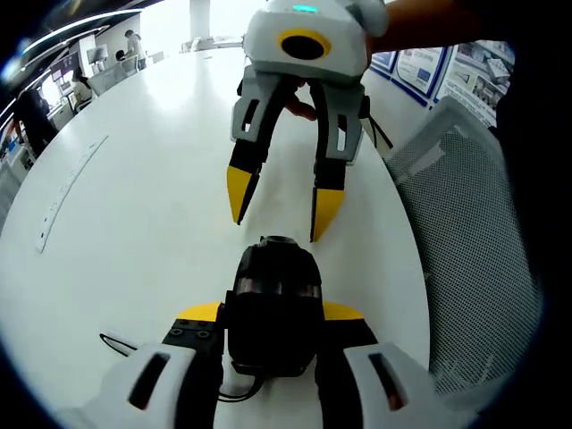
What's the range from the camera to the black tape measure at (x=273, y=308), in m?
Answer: about 0.074 m
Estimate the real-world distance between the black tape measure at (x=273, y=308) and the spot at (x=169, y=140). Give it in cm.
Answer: about 30.0 cm
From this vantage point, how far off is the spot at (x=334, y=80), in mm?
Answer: about 100 mm
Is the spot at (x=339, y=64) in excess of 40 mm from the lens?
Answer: yes
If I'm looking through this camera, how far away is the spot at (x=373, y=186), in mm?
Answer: about 241 mm
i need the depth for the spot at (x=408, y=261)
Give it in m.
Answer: about 0.182 m
